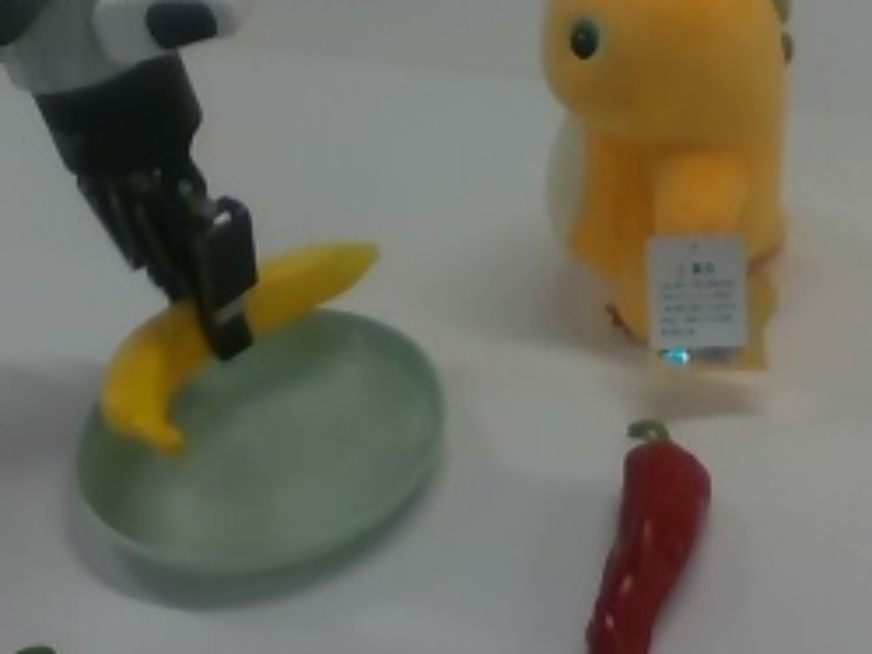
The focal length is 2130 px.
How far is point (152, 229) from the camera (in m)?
1.068
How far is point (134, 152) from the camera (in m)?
1.035
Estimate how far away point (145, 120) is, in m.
1.032
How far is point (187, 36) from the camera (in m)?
1.003
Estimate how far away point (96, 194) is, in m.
1.125
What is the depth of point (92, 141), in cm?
103.1
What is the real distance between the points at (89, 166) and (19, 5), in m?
0.143
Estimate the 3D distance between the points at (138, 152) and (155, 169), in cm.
1.3
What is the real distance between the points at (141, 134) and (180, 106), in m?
0.026
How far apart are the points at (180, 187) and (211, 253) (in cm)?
3.8
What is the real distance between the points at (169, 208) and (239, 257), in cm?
4.3
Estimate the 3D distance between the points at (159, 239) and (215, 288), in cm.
3.9
